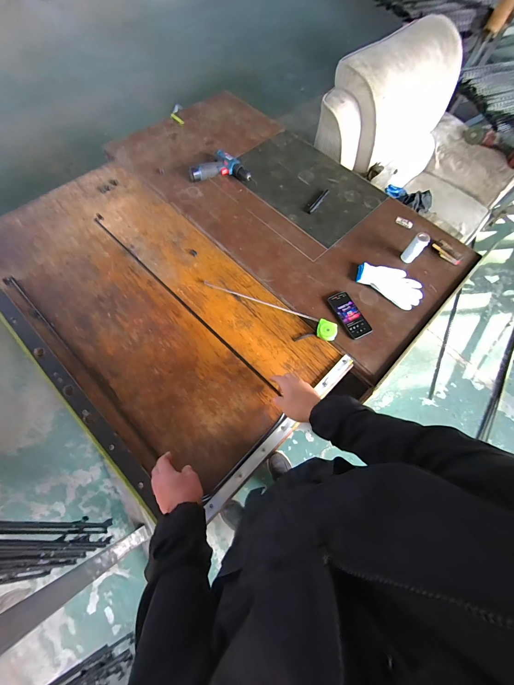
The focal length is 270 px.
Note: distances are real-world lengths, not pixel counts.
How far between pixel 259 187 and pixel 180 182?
303 millimetres

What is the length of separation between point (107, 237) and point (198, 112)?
2.678ft

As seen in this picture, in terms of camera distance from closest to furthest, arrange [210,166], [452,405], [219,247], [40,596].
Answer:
[40,596]
[219,247]
[210,166]
[452,405]

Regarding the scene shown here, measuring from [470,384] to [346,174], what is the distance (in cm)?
137.8

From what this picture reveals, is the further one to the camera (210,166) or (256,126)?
(256,126)

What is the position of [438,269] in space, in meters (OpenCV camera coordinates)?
(0.629, -0.253, 0.946)

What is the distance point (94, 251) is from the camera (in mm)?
910

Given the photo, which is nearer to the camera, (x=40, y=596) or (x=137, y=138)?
(x=40, y=596)

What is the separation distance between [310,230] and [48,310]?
2.974 ft

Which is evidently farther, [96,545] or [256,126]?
[256,126]

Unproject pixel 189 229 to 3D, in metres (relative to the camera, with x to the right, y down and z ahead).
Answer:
(-0.240, -0.403, 0.972)

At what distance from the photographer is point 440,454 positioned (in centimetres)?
37.9

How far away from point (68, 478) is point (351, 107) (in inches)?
85.47

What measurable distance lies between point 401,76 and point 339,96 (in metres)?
0.352

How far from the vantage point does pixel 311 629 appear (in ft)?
0.624

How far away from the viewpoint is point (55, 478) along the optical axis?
1.339 m

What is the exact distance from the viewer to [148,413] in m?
0.728

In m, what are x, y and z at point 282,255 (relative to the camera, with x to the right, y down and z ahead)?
(0.088, -0.301, 0.942)

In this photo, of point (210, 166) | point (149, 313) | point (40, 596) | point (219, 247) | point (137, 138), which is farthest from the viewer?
point (137, 138)

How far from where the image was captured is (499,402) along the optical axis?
62.45 inches

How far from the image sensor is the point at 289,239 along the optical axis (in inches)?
38.94

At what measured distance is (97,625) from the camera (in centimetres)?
111.6

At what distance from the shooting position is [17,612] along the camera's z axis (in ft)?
1.584
